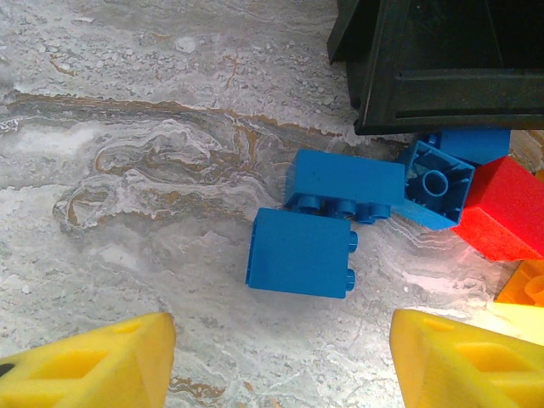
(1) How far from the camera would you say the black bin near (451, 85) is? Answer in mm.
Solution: It's 146 millimetres away.
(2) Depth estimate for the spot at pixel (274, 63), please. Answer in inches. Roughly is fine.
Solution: Looks like 7 inches.
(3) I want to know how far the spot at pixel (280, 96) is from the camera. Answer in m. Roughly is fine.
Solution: About 0.18 metres.
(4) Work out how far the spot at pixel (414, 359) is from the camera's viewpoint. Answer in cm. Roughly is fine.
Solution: Close to 8 centimetres.
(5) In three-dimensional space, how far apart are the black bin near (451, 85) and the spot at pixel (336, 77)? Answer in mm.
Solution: Looks like 63 millimetres.
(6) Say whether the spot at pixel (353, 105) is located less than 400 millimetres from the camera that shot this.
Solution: yes
